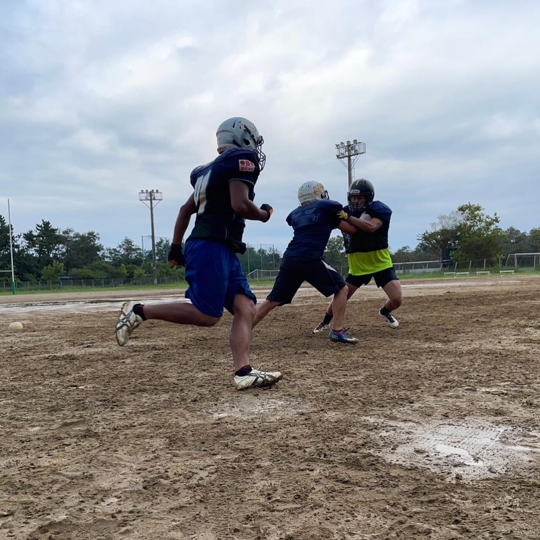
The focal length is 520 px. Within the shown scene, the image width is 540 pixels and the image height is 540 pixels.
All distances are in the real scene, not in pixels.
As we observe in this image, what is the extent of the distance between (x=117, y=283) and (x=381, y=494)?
55816 millimetres

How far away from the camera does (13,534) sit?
1.70 m

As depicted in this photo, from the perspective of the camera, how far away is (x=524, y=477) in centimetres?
201

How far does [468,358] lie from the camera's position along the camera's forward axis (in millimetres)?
4419

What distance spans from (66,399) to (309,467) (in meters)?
2.00

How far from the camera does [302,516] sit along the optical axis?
1.76 metres

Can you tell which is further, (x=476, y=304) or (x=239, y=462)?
(x=476, y=304)

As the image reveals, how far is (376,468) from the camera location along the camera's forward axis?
2142 mm

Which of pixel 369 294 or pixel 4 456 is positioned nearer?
pixel 4 456

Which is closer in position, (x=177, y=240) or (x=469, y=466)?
(x=469, y=466)

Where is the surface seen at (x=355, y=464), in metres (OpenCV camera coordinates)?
(0.36, 0.81, 2.19)

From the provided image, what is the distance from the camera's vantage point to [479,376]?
12.3ft

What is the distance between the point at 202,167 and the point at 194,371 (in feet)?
5.43

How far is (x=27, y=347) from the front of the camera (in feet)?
20.1

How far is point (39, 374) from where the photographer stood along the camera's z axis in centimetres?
435

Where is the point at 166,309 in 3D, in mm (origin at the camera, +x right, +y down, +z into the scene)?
(-746, 286, 3771)

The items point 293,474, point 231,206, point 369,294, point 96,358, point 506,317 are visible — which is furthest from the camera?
point 369,294

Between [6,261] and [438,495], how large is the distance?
2872 inches

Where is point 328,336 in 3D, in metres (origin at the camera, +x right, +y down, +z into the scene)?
(0.67, 0.76, 5.96)

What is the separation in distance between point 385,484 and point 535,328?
4.83m

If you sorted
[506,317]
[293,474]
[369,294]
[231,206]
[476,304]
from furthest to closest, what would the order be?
[369,294] → [476,304] → [506,317] → [231,206] → [293,474]

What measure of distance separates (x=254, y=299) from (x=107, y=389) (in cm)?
124

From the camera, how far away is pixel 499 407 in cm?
295
